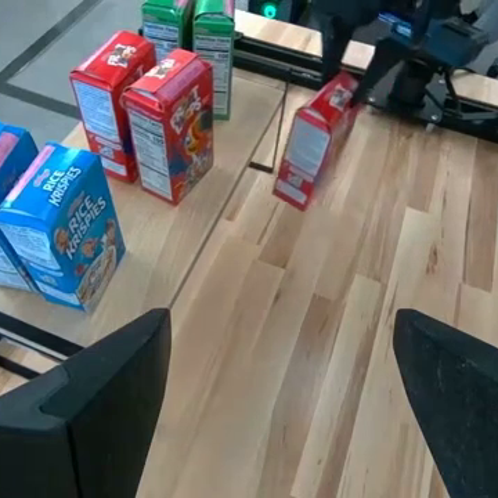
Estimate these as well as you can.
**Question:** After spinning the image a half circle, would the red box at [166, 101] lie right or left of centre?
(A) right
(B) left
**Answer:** A

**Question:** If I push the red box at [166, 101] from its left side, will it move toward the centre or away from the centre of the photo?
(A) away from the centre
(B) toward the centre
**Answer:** B

